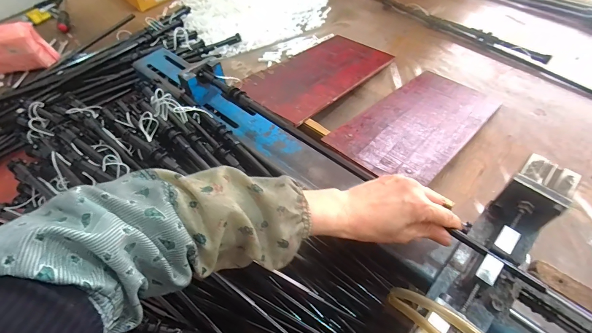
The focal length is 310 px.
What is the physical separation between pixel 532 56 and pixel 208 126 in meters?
0.715

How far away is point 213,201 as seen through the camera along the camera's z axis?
0.793ft

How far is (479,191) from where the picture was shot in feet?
1.660

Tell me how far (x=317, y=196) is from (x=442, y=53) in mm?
624

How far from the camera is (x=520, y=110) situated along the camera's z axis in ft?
2.032

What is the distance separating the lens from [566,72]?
0.677m

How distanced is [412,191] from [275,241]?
14.5cm

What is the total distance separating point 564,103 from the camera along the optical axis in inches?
24.94

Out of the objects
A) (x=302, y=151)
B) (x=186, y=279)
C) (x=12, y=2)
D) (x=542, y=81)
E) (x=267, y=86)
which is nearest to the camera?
(x=186, y=279)

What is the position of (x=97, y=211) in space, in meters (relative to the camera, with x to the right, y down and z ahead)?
(-0.125, 0.029, 0.195)

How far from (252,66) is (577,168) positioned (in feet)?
2.234

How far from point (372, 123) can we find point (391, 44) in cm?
35.4

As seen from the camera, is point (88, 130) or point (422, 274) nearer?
point (422, 274)

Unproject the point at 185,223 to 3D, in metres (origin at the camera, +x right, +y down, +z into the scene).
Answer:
(-0.085, 0.044, 0.238)

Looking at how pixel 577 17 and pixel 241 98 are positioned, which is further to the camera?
pixel 577 17

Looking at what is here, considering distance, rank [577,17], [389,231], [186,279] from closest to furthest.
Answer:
[186,279] → [389,231] → [577,17]

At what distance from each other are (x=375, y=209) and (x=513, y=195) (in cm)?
17.6

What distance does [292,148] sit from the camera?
0.482 m

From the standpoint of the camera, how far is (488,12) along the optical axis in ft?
2.613

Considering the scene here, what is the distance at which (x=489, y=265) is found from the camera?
0.300m

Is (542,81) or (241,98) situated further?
(542,81)

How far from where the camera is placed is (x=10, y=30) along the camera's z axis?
2.547 ft

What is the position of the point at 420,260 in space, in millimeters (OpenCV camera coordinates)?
(148, 111, 367)
